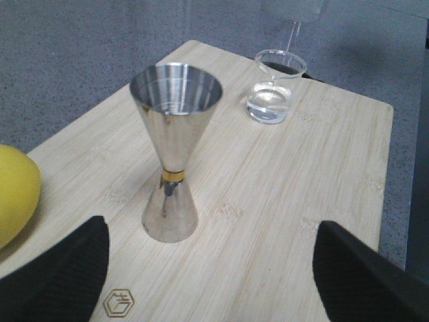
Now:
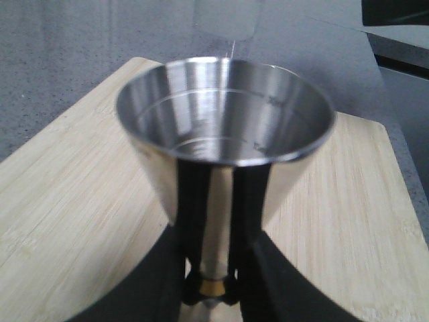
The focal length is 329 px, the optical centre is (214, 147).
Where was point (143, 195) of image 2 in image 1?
hidden
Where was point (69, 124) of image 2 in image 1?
hidden
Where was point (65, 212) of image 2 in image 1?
[127, 140]
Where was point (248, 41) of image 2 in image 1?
[296, 27]
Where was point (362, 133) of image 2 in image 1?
[368, 112]
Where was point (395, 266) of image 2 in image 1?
[348, 204]
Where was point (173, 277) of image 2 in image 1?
on the gripper
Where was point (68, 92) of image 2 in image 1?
[139, 65]
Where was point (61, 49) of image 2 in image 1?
[138, 32]
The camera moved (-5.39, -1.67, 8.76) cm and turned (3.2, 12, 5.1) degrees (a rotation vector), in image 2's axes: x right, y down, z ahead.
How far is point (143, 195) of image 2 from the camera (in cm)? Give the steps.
In image 1: hidden, so can't triangulate
Estimated depth ≈ 21.0 cm
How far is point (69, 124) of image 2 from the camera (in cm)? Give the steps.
In image 1: hidden, so can't triangulate
Estimated depth ≈ 25.2 cm
